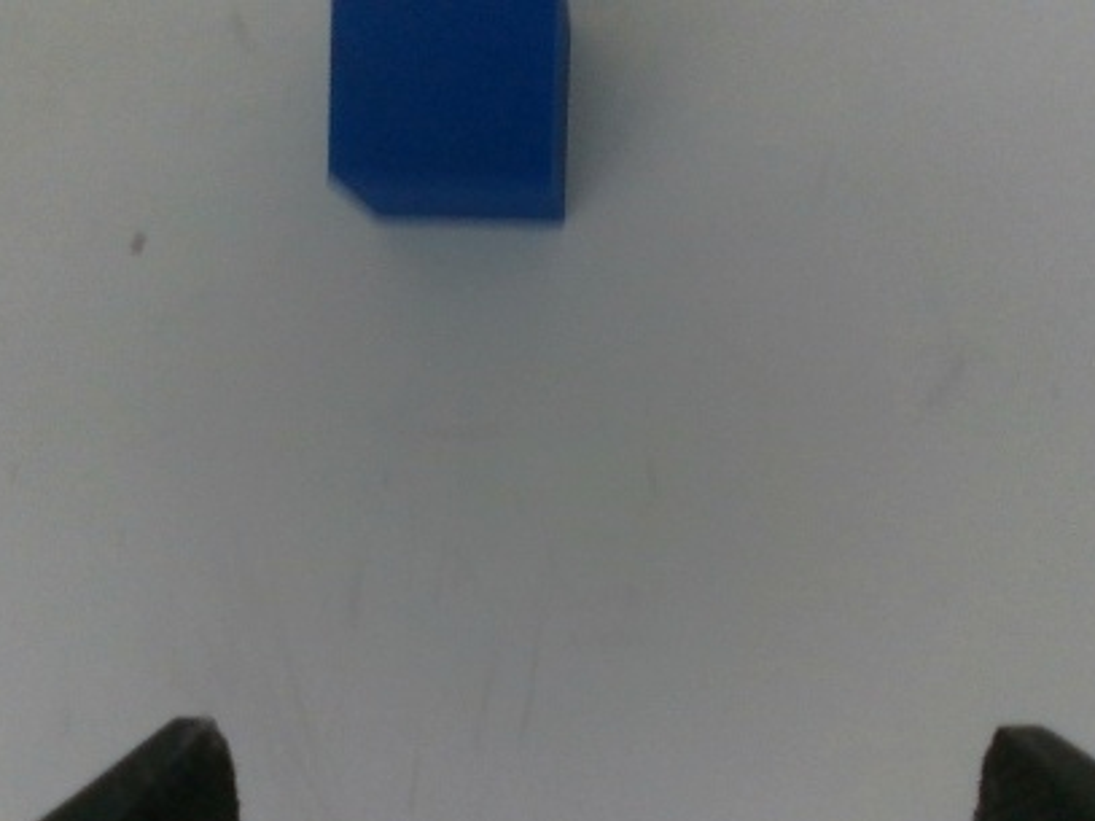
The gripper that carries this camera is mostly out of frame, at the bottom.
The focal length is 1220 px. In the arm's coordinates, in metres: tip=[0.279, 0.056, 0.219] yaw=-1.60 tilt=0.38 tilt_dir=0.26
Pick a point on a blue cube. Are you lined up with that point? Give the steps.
Blue cube: pixel (445, 65)
Going straight down, the gripper lands at: (650, 615)
Offset right in the image ~ -0.041 m
Offset up in the image ~ 0.118 m
Image right, in the arm's axes = (cos(yaw), sin(yaw)) = (cos(-1.60), sin(-1.60)) = (-0.029, -1.000)
Image up, in the arm's axes = (-sin(yaw), cos(yaw)) = (1.000, -0.029)
Move = offset right * image right + offset up * image up = -0.041 * (-0.029, -1.000) + 0.118 * (1.000, -0.029) = (0.119, 0.038) m
Target = tip + move = (0.279, 0.056) + (0.119, 0.038) = (0.398, 0.094) m
Length of the move = sqrt(0.119**2 + 0.038**2) = 0.125 m
Lined up (within 0.02 m)? 0.125 >= 0.02, so no
